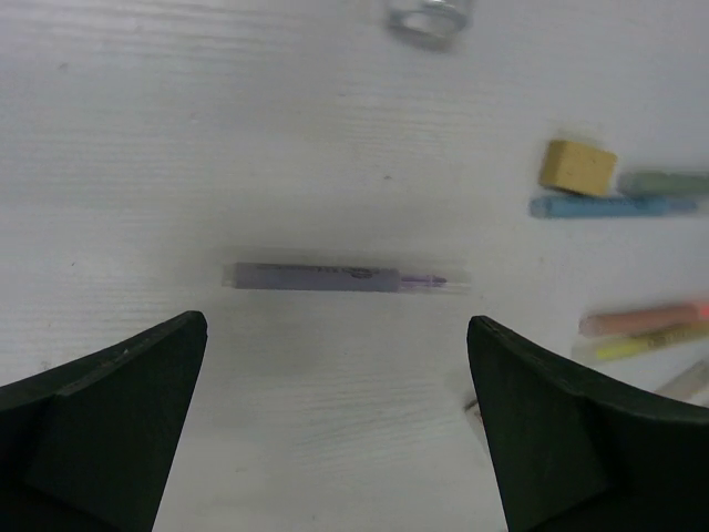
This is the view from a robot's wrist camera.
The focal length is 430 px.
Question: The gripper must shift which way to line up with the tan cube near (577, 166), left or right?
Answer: Right.

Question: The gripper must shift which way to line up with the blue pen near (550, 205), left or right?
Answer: Right.

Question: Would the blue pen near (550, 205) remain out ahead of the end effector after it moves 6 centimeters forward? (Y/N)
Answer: Y.

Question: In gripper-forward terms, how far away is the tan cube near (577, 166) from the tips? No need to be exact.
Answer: Roughly 4 inches.

